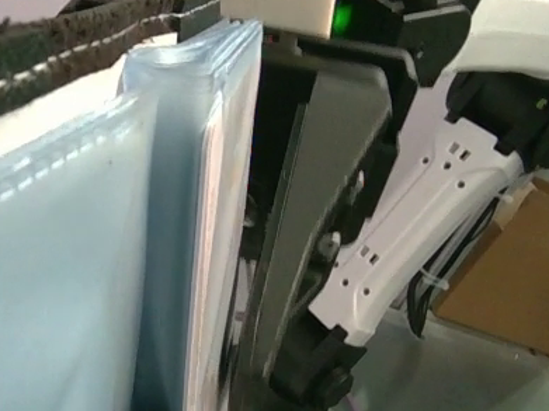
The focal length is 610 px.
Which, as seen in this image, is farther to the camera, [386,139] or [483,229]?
[483,229]

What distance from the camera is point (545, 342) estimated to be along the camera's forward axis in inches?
38.55

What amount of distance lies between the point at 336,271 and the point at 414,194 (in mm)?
87

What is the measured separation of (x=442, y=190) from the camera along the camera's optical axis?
1.626ft

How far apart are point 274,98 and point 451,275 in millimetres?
771

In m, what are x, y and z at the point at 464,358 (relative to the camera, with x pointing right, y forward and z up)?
(0.256, 0.880, -0.212)

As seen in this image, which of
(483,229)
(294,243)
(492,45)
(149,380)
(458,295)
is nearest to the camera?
(149,380)

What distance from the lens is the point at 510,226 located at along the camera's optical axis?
0.874 meters

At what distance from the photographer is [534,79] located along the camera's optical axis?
0.467 metres

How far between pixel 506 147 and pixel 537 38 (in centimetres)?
11.1

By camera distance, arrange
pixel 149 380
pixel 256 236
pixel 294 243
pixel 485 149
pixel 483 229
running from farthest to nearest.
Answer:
1. pixel 483 229
2. pixel 485 149
3. pixel 256 236
4. pixel 294 243
5. pixel 149 380

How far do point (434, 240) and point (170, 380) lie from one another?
1.431 ft

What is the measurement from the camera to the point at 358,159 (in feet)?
0.481

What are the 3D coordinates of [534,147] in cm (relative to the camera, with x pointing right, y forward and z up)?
(18.4, 47.7, 4.1)

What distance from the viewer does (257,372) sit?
121 millimetres

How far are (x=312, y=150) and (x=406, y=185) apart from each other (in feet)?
1.241

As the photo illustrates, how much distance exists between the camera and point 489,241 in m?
0.887

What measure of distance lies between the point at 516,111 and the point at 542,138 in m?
0.026

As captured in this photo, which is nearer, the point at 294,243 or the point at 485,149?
the point at 294,243

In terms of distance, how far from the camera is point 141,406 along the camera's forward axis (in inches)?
3.41

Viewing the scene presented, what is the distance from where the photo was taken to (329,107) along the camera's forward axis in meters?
0.150

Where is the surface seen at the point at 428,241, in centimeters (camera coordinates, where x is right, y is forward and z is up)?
(11.7, 49.9, -2.9)

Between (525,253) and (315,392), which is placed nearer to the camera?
(315,392)
